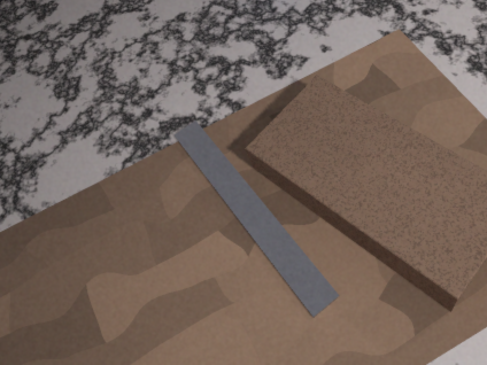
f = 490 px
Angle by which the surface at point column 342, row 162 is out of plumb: 90°
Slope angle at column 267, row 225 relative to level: 0°
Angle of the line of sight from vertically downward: 31°
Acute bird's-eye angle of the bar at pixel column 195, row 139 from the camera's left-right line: 56°
